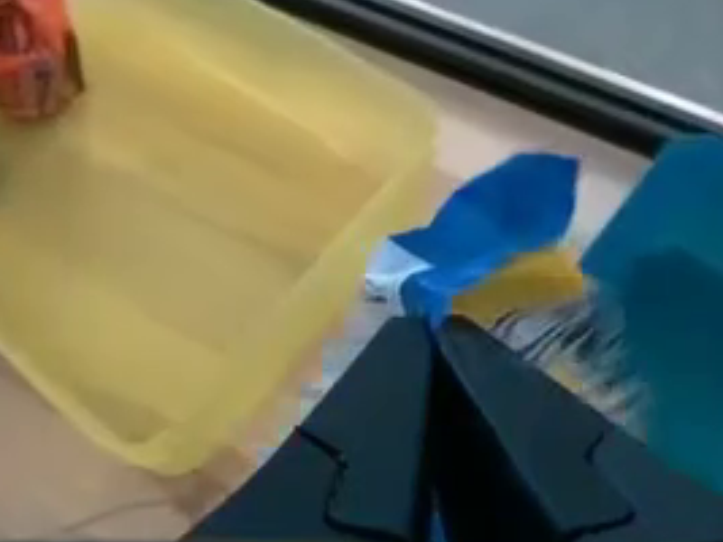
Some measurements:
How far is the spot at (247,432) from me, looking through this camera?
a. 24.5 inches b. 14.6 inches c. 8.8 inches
b

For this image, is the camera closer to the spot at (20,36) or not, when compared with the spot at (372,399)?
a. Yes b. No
b

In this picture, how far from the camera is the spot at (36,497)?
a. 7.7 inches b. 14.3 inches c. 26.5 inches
b

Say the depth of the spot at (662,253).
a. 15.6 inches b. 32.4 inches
a

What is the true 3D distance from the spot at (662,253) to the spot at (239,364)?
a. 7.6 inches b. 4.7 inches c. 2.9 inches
a

